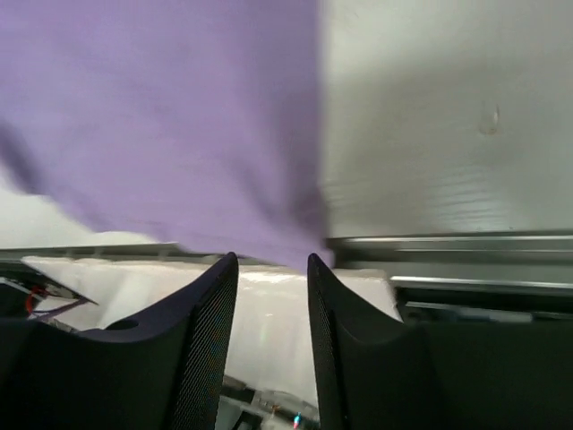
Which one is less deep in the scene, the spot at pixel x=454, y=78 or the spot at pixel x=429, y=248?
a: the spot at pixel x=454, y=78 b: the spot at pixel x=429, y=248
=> a
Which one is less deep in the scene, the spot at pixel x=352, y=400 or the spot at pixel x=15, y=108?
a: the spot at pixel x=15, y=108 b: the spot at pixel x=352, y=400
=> b
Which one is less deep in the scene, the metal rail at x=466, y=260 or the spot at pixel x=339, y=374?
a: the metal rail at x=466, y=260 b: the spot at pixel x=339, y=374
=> b
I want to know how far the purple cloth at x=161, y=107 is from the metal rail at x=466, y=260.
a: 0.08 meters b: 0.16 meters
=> b
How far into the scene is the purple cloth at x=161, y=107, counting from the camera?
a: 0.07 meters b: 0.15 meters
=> b
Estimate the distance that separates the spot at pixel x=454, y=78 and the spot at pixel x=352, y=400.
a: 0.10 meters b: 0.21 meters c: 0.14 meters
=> a
